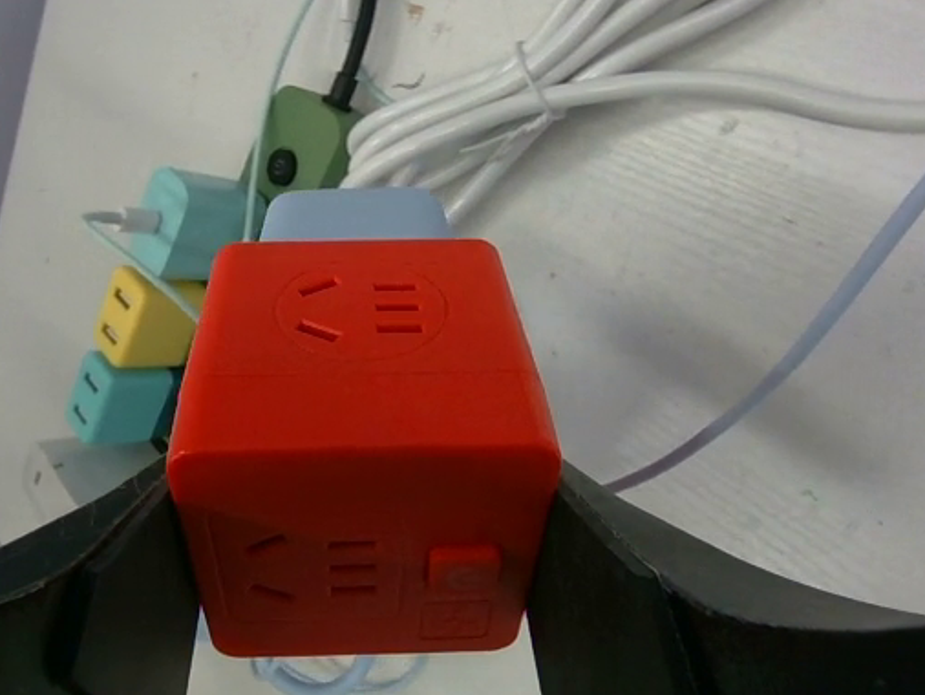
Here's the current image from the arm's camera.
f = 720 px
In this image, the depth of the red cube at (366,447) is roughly 104 millimetres.
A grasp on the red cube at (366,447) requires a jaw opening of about 57 millimetres.
